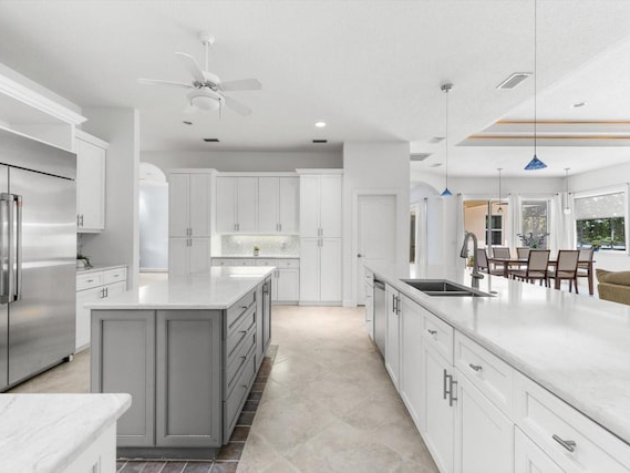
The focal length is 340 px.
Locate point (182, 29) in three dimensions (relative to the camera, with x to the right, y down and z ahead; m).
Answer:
(-1.03, -1.61, 2.65)

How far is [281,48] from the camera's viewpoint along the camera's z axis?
9.51 ft

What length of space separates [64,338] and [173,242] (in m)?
3.14

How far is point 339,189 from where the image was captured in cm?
589

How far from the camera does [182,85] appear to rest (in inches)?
103

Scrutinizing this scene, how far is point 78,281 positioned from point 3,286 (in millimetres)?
857

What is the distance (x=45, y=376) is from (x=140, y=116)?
3.30 meters

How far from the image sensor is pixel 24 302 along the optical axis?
2704 mm

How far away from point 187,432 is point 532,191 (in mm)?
9995

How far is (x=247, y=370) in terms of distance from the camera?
2.39 m

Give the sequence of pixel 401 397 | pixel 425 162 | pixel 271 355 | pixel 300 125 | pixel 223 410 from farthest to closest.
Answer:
pixel 425 162
pixel 300 125
pixel 271 355
pixel 401 397
pixel 223 410

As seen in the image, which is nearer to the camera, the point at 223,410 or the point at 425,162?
the point at 223,410

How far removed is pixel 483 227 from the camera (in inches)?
396

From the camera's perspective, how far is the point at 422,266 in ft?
11.7

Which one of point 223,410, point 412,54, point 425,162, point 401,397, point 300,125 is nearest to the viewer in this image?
point 223,410

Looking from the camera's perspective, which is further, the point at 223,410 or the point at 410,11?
the point at 410,11

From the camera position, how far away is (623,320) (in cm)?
129

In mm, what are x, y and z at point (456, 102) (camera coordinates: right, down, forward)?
(1677, -1581, 3941)

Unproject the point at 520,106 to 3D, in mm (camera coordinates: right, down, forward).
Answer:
(2981, -1872, 4800)

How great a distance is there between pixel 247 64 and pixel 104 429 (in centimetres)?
326

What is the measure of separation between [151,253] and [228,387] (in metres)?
8.87

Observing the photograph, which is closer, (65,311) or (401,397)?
(401,397)

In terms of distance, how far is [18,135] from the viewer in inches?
103
